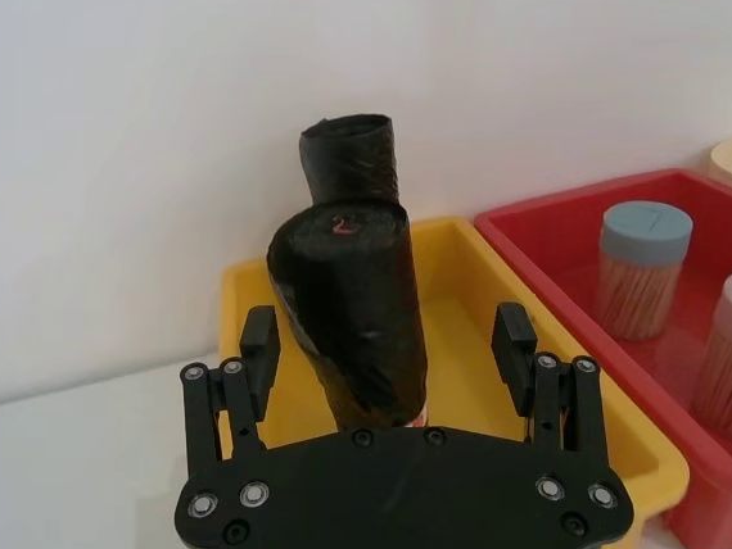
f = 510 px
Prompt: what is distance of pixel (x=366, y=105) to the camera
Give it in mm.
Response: 318 mm.

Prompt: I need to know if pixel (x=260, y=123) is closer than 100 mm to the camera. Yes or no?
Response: No.

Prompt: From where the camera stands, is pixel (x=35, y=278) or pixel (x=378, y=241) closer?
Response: Pixel (x=378, y=241).

